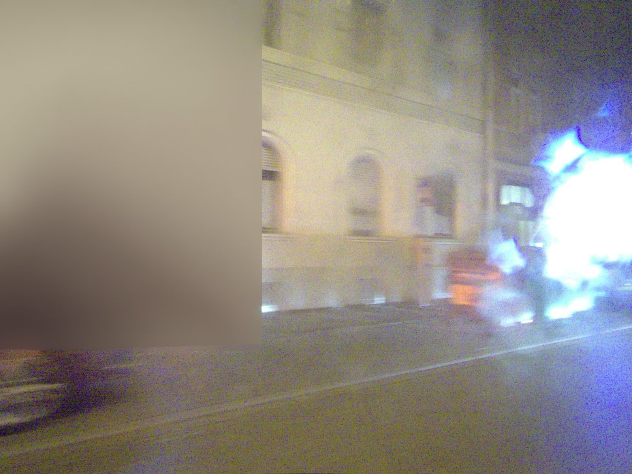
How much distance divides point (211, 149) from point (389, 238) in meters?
4.93

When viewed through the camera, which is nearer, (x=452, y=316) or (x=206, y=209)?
(x=452, y=316)

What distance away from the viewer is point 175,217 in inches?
286

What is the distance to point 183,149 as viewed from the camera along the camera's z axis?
7386 millimetres

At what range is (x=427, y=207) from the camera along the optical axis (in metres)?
9.80

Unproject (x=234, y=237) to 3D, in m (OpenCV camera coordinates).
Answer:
(-1.65, 0.02, 7.85)

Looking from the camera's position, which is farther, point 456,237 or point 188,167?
point 456,237

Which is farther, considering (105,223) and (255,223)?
(255,223)

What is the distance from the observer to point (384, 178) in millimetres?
10176

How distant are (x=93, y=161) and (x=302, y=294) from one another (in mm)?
4745

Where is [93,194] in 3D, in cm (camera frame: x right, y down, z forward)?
(-395, -73, 684)

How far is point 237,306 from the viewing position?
780 cm

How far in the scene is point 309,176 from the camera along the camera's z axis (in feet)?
29.0

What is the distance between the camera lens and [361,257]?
9506 mm

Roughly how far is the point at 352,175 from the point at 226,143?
3368mm

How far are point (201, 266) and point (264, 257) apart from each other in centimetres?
133

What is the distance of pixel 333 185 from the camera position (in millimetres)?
9199

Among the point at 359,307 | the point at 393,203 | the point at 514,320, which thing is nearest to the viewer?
the point at 514,320

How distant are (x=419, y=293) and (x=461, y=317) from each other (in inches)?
109

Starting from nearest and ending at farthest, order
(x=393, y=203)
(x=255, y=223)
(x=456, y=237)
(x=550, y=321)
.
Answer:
(x=550, y=321) < (x=255, y=223) < (x=393, y=203) < (x=456, y=237)

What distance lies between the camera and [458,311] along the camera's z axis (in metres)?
6.97

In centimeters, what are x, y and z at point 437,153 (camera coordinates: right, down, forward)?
(342, -227, 1107)

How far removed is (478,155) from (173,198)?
9175mm
